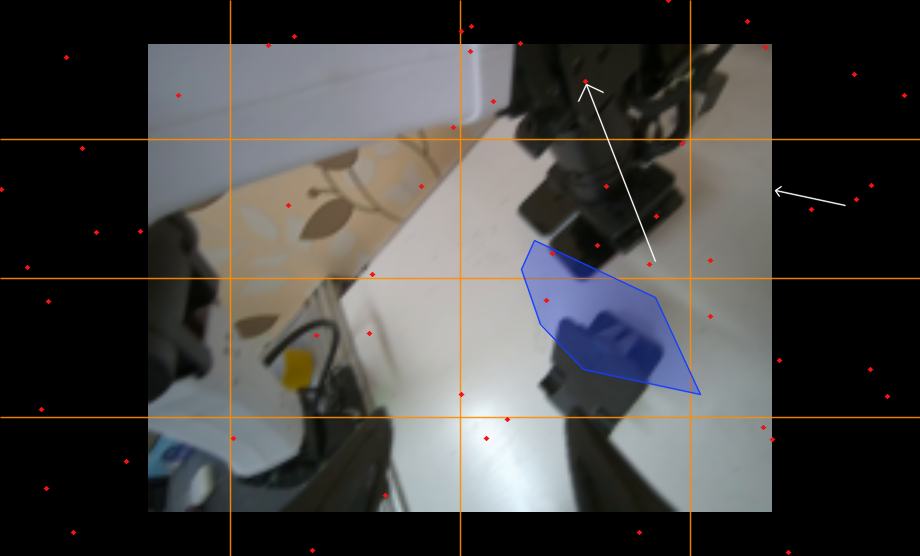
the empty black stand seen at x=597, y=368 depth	20cm
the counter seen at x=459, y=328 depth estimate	39cm
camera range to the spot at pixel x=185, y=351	17cm
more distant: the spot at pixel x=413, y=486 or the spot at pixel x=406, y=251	The spot at pixel x=406, y=251
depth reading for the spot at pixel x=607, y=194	23cm
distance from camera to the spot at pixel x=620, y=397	19cm
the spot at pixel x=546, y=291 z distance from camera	34cm
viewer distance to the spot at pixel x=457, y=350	38cm
